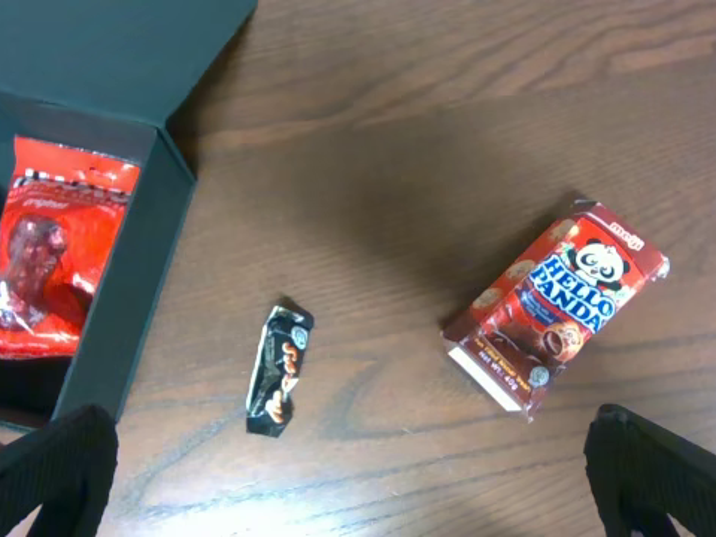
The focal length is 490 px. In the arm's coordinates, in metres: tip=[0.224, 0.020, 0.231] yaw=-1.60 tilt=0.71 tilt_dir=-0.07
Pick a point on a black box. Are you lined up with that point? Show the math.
Black box: at (66, 72)
Going straight down, the gripper lands at: (335, 416)
Offset right in the picture ≈ -0.170 m
Offset up in the picture ≈ 0.202 m
Picture right, in the arm's axes = (cos(yaw), sin(yaw)) = (cos(-1.60), sin(-1.60)) = (-0.029, -1.000)
Picture up, in the arm's axes = (-sin(yaw), cos(yaw)) = (1.000, -0.029)
Move = offset right × picture right + offset up × picture up = -0.170 × (-0.029, -1.000) + 0.202 × (1.000, -0.029) = (0.207, 0.164) m
Target = tip + move = (0.224, 0.020) + (0.207, 0.164) = (0.431, 0.184) m
Length of the move = √(0.207² + 0.164²) = 0.264 m
Lined up (within 0.02 m)? 0.264 ≥ 0.02, so no
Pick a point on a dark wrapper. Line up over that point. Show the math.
Dark wrapper: at (288, 325)
Going straight down, the gripper lands at: (335, 416)
Offset right in the picture ≈ -0.032 m
Offset up in the picture ≈ 0.058 m
Picture right, in the arm's axes = (cos(yaw), sin(yaw)) = (cos(-1.60), sin(-1.60)) = (-0.029, -1.000)
Picture up, in the arm's axes = (-sin(yaw), cos(yaw)) = (1.000, -0.029)
Move = offset right × picture right + offset up × picture up = -0.032 × (-0.029, -1.000) + 0.058 × (1.000, -0.029) = (0.059, 0.030) m
Target = tip + move = (0.224, 0.020) + (0.059, 0.030) = (0.283, 0.050) m
Length of the move = √(0.059² + 0.030²) = 0.066 m
Lined up before moving (within 0.02 m)? 0.066 ≥ 0.02, so no
